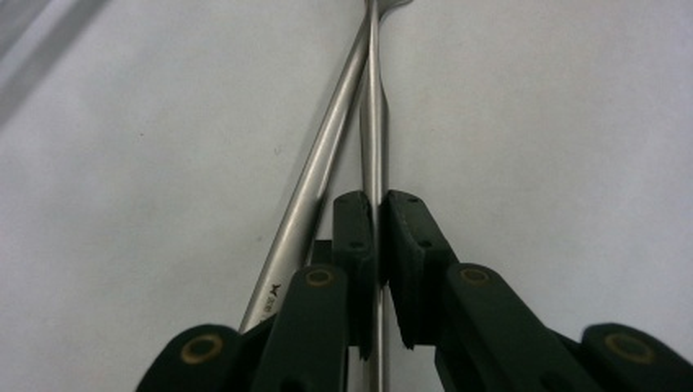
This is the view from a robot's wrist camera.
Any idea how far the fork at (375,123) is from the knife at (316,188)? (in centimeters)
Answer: 2.7 cm
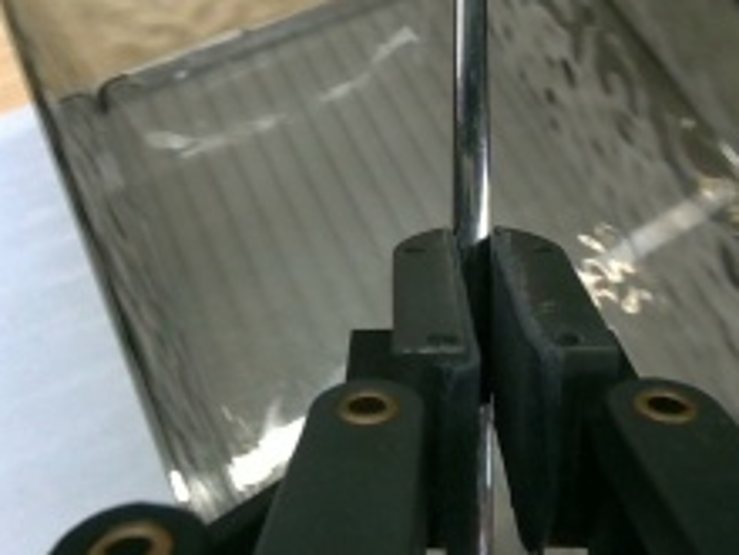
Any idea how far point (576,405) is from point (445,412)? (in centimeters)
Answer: 1.4 cm
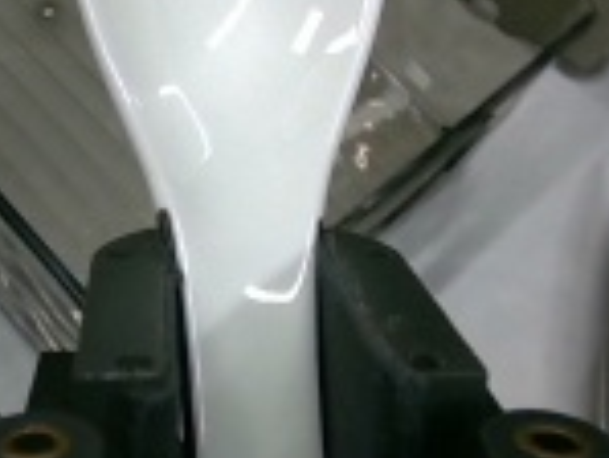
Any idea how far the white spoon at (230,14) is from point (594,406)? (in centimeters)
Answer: 21.5 cm
